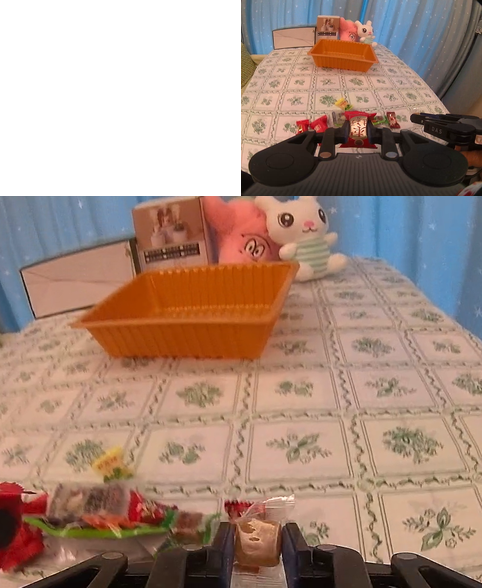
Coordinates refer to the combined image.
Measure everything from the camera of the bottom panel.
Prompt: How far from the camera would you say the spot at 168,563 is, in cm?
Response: Around 8.0 centimeters.

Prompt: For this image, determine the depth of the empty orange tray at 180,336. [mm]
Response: It's about 426 millimeters away.

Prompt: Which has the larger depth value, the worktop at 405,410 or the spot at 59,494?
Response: Probably the worktop at 405,410.

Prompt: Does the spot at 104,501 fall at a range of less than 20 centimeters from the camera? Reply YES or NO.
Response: NO

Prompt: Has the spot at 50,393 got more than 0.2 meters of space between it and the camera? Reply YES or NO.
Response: YES

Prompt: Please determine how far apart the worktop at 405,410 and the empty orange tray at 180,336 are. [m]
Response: About 0.262 meters.

